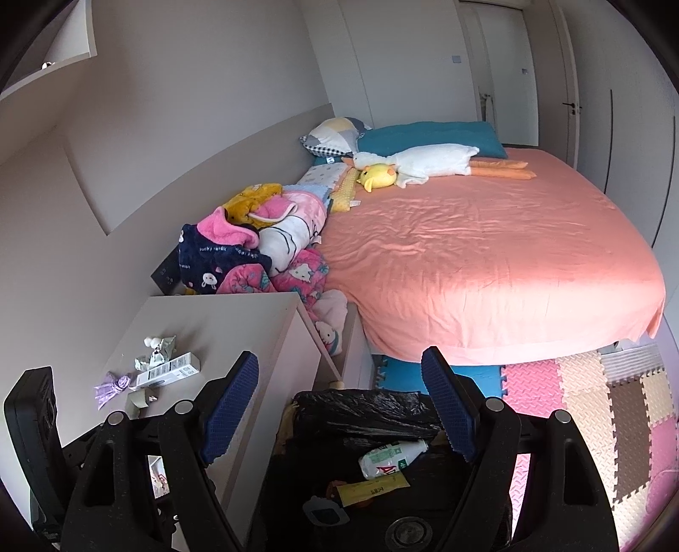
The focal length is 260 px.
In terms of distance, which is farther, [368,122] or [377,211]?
[368,122]

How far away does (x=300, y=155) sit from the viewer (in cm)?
158.6

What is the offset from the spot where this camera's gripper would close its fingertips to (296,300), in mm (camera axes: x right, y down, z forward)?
(-75, -11, 315)

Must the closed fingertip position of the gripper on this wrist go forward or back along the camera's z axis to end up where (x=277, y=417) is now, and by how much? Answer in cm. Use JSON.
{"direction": "forward", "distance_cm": 22.7}

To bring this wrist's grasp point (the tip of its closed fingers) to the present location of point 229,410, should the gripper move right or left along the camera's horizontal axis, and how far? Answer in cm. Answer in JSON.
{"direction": "left", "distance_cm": 3.9}

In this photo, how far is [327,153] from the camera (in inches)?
63.98

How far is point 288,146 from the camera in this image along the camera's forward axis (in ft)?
4.683

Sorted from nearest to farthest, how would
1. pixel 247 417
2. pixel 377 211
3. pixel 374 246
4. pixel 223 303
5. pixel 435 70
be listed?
pixel 247 417
pixel 223 303
pixel 374 246
pixel 377 211
pixel 435 70

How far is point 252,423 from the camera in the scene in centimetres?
29.5

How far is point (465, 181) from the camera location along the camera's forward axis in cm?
121.7

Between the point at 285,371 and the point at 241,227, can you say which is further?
the point at 241,227

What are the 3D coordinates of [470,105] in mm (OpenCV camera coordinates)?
(1376, -1902, 2002)

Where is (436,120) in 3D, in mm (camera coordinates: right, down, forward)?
(1027, -1743, 2221)

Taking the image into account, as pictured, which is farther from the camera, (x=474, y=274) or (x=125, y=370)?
(x=474, y=274)

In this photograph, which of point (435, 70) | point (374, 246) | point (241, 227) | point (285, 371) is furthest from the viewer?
point (435, 70)

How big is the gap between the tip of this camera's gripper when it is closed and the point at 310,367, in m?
0.385

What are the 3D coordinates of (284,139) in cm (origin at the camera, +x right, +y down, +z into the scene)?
(-33.7, -88.3, 137.7)

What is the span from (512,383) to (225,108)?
1.697 metres

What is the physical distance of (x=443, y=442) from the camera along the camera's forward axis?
0.425m

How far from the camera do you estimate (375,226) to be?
1066 millimetres

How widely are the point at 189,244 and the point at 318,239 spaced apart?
0.529 meters

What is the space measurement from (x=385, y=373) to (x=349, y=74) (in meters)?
2.714

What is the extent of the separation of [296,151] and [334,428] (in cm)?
161.4

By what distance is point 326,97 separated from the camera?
2.172m

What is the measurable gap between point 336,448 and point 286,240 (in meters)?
0.626

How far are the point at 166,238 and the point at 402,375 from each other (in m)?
1.034

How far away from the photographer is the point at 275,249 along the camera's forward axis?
0.767 metres
